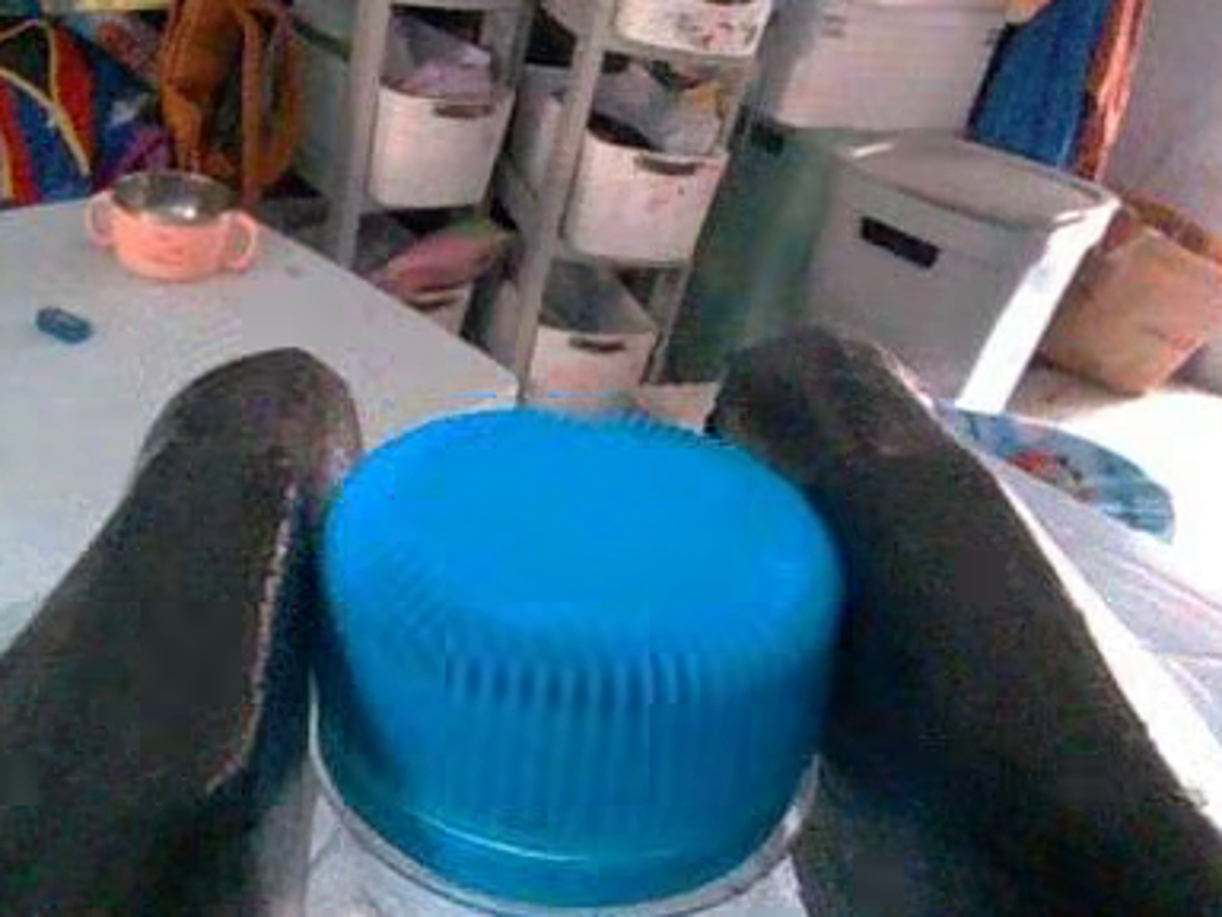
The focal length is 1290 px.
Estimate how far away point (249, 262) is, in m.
1.210
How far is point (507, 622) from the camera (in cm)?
6.6
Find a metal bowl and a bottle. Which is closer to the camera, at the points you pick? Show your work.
Metal bowl: pixel (167, 195), depth ≈ 117.6 cm
Bottle: pixel (583, 616), depth ≈ 6.7 cm
Comparison: 6.7 < 117.6
Closer: bottle
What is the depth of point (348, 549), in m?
0.073
